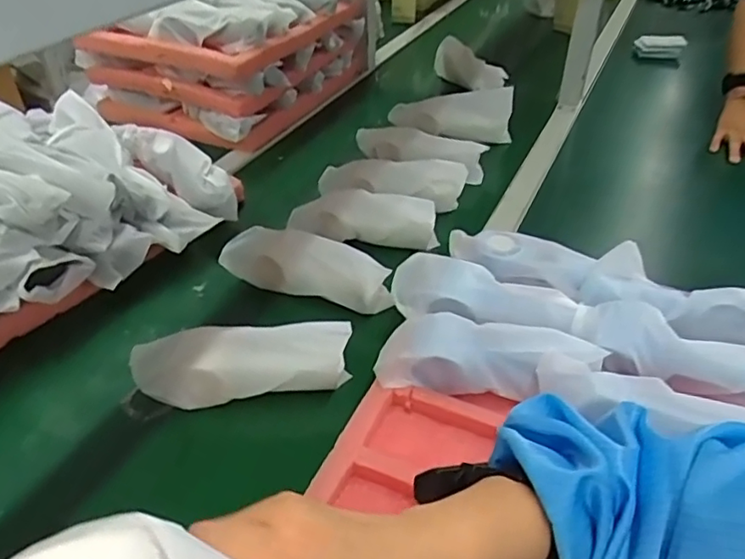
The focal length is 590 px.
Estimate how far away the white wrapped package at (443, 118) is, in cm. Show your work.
Endpoints: (388, 114), (511, 114)
True size ≈ 20.8 cm
Size in pixels = 511 - 388 = 123 px
Depth = focal length × true size / size in pixels = 590 × 20.8 / 123 = 99.8 cm
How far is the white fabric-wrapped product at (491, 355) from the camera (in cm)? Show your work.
Endpoints: (384, 343), (598, 370)
True size ≈ 20.0 cm
Size in pixels = √((598 - 384)² + (370 - 343)²) = 216 px
Depth = focal length × true size / size in pixels = 590 × 20.0 / 216 = 54.6 cm
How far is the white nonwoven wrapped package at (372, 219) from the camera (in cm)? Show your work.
Endpoints: (287, 224), (439, 243)
True size ≈ 19.8 cm
Size in pixels = √((439 - 287)² + (243 - 224)²) = 153 px
Depth = focal length × true size / size in pixels = 590 × 19.8 / 153 = 76.4 cm
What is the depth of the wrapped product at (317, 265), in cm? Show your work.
Endpoints: (220, 254), (391, 296)
True size ≈ 20.5 cm
Size in pixels = √((391 - 220)² + (296 - 254)²) = 176 px
Depth = focal length × true size / size in pixels = 590 × 20.5 / 176 = 68.7 cm
